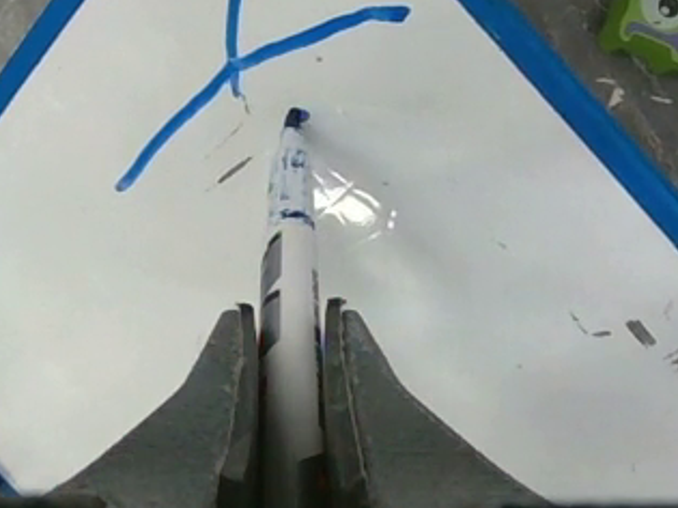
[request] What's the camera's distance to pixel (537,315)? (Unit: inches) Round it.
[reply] It's 7 inches away.
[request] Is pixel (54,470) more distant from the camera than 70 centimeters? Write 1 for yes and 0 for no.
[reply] 0
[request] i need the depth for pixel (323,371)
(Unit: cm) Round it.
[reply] 12 centimeters or so.
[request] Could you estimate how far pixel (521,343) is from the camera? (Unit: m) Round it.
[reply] It's roughly 0.19 meters from the lens.
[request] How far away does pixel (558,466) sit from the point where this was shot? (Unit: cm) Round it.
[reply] It's roughly 20 centimeters from the lens.
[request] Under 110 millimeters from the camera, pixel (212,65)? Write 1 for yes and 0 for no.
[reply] 0
